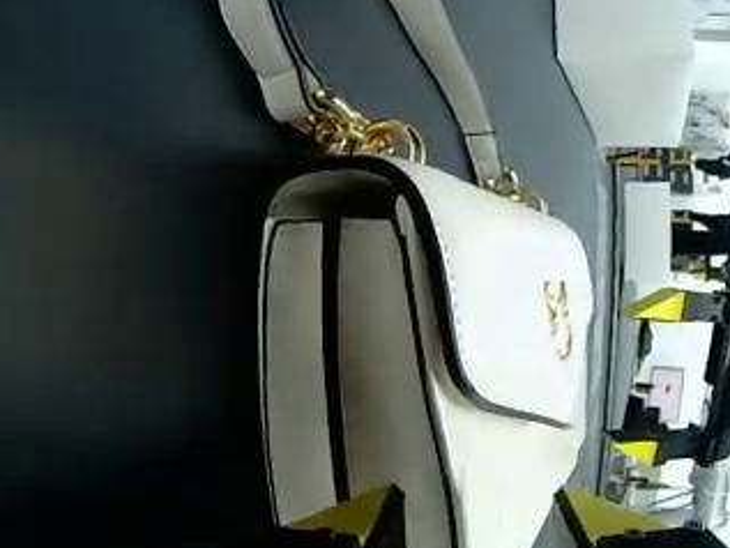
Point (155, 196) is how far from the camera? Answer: 106 mm.
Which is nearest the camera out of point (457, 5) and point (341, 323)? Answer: Point (341, 323).
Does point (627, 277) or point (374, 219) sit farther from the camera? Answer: Point (627, 277).
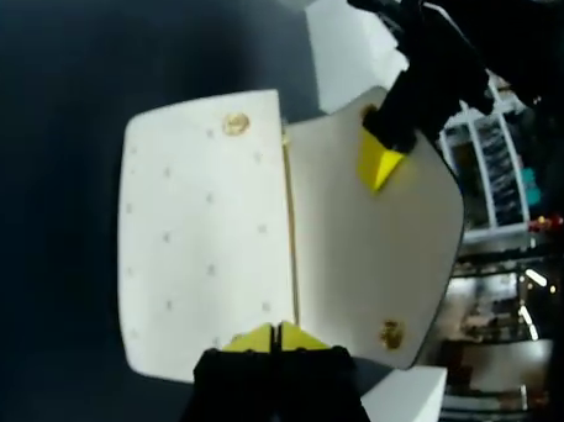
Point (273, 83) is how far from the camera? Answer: 401 mm.
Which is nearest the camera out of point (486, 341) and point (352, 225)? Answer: Point (352, 225).
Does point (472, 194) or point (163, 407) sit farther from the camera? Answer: Point (472, 194).
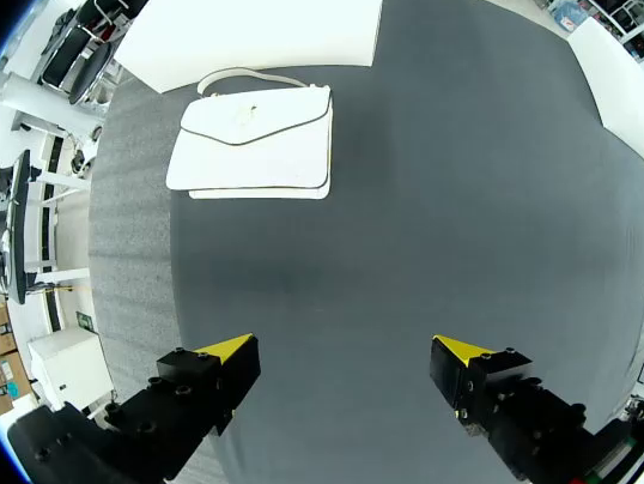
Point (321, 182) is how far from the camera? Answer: 254 mm.
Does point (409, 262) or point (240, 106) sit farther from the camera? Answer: Point (409, 262).
